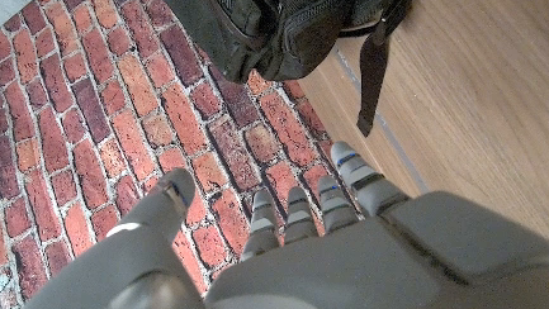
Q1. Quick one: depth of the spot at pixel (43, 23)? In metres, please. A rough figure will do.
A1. 0.84 m.

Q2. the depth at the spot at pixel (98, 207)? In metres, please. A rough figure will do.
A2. 0.65 m.

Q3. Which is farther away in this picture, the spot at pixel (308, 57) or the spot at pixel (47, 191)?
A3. The spot at pixel (47, 191).

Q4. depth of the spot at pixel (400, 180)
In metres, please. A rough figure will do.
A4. 0.43 m.

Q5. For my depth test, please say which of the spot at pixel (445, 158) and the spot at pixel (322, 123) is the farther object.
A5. The spot at pixel (322, 123).

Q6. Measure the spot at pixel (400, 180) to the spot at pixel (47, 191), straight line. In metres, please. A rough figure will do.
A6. 0.80 m.

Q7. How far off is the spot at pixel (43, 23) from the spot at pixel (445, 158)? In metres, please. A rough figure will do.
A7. 1.10 m.

